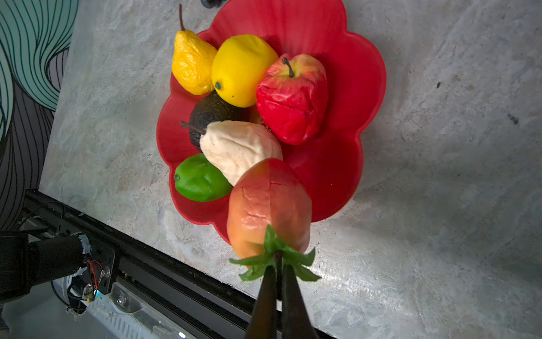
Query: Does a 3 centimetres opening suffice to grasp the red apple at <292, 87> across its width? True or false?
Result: false
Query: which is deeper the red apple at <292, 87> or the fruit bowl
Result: the fruit bowl
